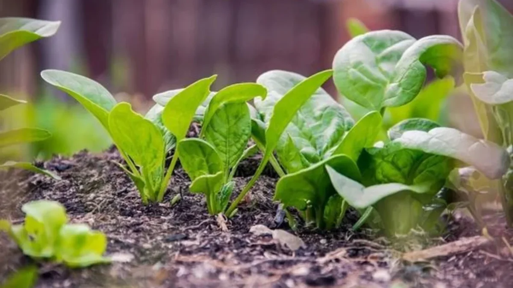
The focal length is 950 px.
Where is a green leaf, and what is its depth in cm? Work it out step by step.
Location: (282, 121)
Edge pixels: (226, 213), (326, 70)
Apparent size = √((326 - 226)² + (213 - 70)²) = 174 px
Actual size ≈ 9.2 cm
Depth = focal length · actual size / apparent size = 950 · 9.2 / 174 = 50.2 cm
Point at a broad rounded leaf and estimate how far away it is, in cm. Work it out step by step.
Location: (391, 66)
Edge pixels: (334, 79), (462, 50)
Apparent size = √((462 - 334)² + (79 - 50)²) = 131 px
Actual size ≈ 7.6 cm
Depth = focal length · actual size / apparent size = 950 · 7.6 / 131 = 55.1 cm
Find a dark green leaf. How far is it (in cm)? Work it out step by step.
Location: (198, 158)
Edge pixels: (179, 144), (221, 171)
Apparent size = √((221 - 179)² + (171 - 144)²) = 50 px
Actual size ≈ 2.7 cm
Depth = focal length · actual size / apparent size = 950 · 2.7 / 50 = 51.3 cm
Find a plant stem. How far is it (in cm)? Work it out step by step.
Location: (248, 186)
Edge pixels: (227, 214), (268, 156)
Apparent size = √((268 - 227)² + (214 - 156)²) = 71 px
Actual size ≈ 3.9 cm
Depth = focal length · actual size / apparent size = 950 · 3.9 / 71 = 52.2 cm
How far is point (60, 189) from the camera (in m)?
0.577
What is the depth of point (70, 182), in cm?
58.6
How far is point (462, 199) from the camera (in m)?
0.532
